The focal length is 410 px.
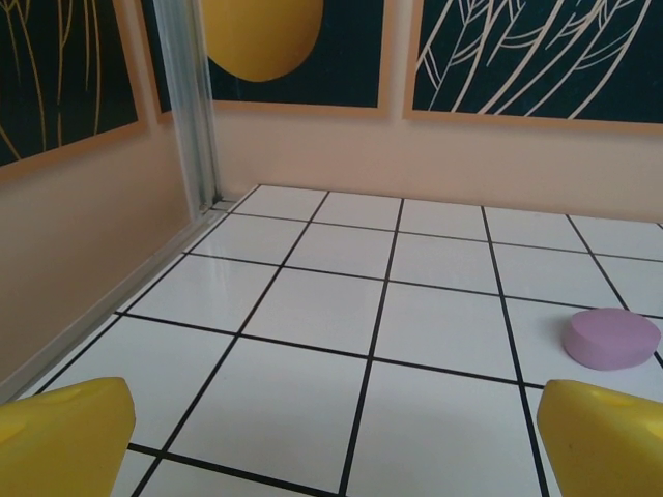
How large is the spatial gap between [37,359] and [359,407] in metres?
0.251

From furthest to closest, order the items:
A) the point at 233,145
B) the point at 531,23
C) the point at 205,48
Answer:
the point at 233,145, the point at 205,48, the point at 531,23

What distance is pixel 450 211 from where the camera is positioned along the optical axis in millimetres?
503

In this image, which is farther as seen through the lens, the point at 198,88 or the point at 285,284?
the point at 198,88

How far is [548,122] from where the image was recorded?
46.5 centimetres

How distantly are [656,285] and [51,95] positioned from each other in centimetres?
55.7

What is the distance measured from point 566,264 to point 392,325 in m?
0.205

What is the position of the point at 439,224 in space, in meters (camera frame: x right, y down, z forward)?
(0.128, -0.031, 0.474)

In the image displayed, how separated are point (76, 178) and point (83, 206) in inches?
1.04

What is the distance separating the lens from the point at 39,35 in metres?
0.329

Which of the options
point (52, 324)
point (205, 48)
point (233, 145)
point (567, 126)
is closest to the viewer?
point (52, 324)

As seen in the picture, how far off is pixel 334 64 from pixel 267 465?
433mm

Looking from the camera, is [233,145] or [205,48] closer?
[205,48]

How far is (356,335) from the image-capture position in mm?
307

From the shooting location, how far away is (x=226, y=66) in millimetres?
514

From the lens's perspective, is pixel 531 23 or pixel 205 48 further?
pixel 205 48

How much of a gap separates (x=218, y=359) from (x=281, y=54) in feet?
1.240

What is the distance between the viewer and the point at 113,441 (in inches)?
3.35

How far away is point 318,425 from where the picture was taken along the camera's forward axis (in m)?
0.239

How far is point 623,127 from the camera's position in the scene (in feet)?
1.478

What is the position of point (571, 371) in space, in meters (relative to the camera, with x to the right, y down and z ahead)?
(0.165, 0.082, 0.277)

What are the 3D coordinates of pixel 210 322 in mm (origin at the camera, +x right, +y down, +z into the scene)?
(-92, 56, 319)

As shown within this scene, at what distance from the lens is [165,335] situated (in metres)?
0.304
